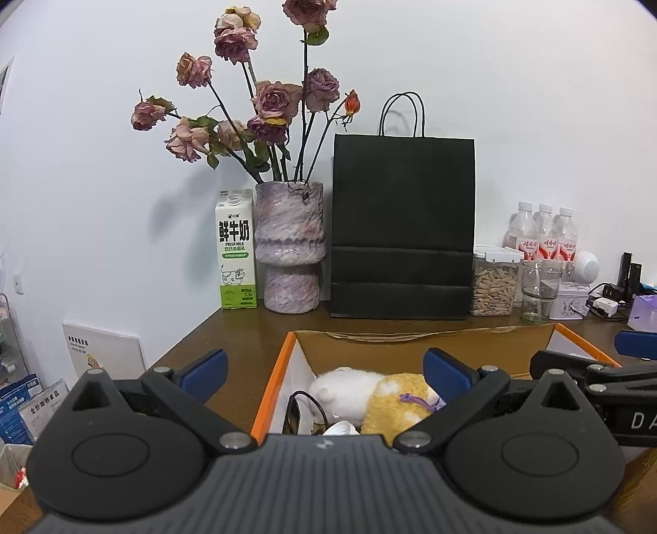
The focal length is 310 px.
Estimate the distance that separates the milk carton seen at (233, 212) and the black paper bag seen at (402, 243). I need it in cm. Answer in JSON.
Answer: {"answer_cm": 31.1}
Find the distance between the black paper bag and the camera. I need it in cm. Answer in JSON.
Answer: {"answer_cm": 51.1}
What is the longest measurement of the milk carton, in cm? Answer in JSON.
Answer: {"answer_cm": 22.9}
